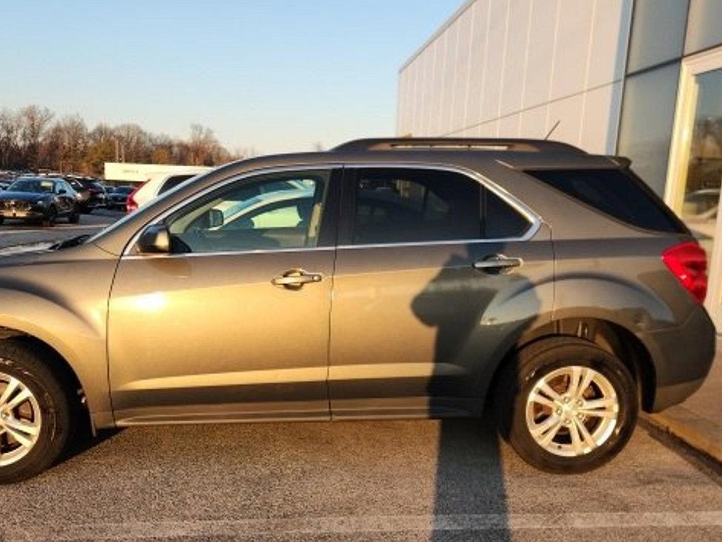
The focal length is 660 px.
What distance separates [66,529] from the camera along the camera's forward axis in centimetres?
306

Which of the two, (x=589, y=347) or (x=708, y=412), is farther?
(x=708, y=412)

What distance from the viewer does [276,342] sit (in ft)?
11.8

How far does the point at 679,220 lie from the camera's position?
408 centimetres

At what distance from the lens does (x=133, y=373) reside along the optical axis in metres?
3.52

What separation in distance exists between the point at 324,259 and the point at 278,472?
1.27 meters

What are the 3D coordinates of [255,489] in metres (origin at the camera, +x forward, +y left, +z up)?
(3.56, 0.58, -1.20)

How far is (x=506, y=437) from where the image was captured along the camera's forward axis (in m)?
3.86

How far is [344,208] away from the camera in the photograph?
3800 millimetres

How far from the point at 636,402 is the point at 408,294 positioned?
148 cm

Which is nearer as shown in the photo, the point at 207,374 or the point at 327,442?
the point at 207,374

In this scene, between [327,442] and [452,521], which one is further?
[327,442]

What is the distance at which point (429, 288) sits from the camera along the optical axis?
369 cm

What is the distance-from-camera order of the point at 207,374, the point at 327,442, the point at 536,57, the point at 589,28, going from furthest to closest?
the point at 536,57 → the point at 589,28 → the point at 327,442 → the point at 207,374

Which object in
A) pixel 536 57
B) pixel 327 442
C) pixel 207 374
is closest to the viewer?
pixel 207 374

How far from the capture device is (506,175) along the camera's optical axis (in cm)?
392

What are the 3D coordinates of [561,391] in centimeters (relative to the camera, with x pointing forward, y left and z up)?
(390, -116, -70)

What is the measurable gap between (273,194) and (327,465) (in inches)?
65.5

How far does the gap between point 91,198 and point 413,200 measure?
31.8 m

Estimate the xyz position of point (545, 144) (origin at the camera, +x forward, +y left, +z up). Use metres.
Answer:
(4.14, -1.12, 0.76)

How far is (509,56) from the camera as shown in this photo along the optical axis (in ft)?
48.6

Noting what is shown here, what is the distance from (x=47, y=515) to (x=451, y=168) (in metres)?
2.86

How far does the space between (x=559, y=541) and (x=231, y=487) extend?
67.5 inches
